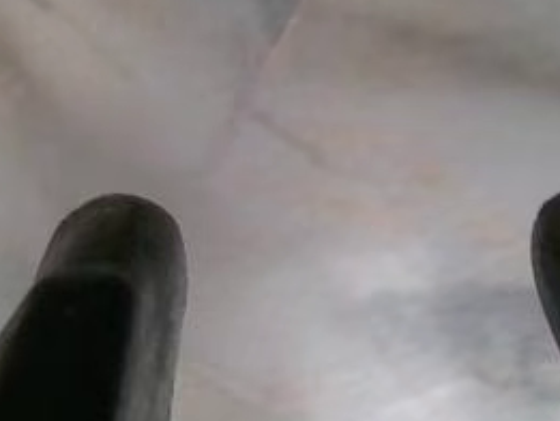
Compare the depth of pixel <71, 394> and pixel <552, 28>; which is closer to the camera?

pixel <71, 394>

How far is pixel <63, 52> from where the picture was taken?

67.0 cm

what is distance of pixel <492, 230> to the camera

65.6 cm

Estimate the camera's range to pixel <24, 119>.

66.3 cm

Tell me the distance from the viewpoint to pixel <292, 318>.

64.5 cm

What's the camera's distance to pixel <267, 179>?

65.9 cm

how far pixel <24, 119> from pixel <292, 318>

25.8 cm

